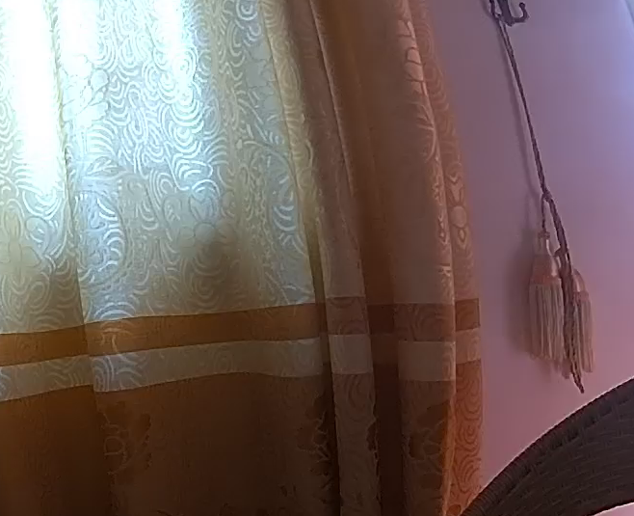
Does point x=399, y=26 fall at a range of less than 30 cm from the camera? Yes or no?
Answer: No
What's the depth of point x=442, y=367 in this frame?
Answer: 50.3 cm
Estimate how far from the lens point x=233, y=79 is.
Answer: 56.7 cm
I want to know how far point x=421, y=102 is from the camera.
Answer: 52.7 cm
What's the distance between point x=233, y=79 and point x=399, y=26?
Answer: 16.8 cm
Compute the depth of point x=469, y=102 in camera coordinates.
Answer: 72.0 cm
